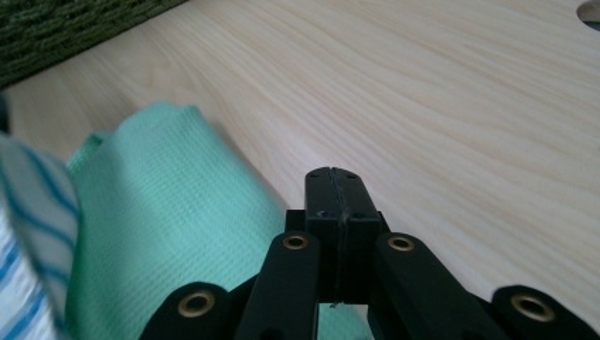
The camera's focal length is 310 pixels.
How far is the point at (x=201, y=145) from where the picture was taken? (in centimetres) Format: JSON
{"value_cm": 18}
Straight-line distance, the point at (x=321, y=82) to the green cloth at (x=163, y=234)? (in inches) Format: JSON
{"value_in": 5}
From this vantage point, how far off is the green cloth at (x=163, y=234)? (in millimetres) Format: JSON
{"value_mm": 157}
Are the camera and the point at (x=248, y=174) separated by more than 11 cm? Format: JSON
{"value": true}
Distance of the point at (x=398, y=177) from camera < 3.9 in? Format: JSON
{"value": false}
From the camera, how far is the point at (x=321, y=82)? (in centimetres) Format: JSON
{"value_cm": 21}
